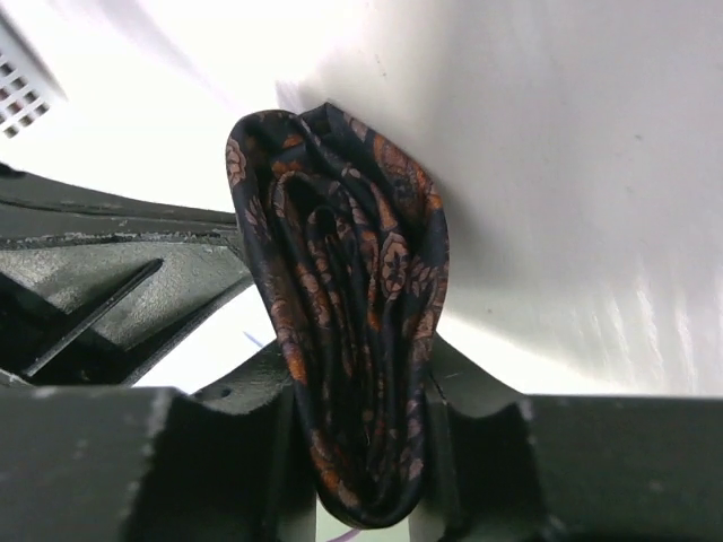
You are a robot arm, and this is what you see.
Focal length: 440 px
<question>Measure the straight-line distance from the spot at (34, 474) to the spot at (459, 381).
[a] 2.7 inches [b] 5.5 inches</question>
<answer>[a]</answer>
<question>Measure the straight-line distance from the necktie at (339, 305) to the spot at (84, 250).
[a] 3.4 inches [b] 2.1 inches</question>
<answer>[a]</answer>
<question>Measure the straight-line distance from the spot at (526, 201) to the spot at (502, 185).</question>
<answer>0.2 inches</answer>
